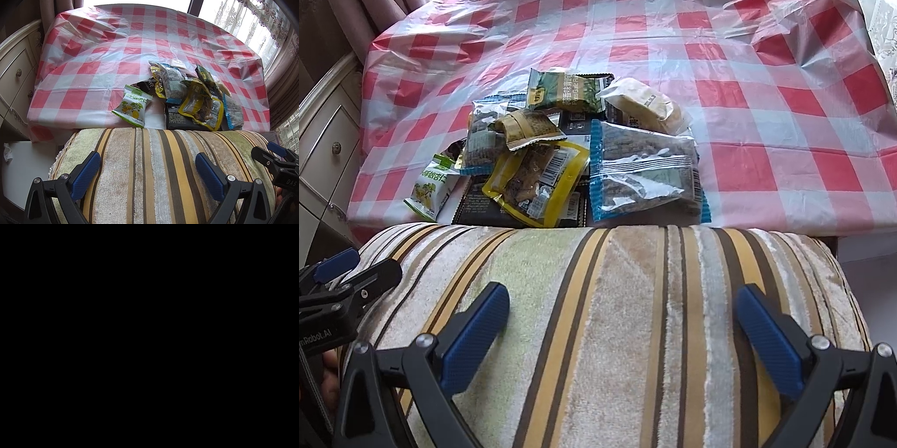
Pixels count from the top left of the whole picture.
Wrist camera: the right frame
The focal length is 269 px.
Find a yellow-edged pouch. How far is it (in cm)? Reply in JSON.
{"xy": [536, 184], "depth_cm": 20.3}
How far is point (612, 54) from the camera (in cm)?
34.9
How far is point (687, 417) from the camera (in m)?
0.068
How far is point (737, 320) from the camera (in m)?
0.098
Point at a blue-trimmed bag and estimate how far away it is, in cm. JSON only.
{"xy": [645, 171], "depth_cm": 19.2}
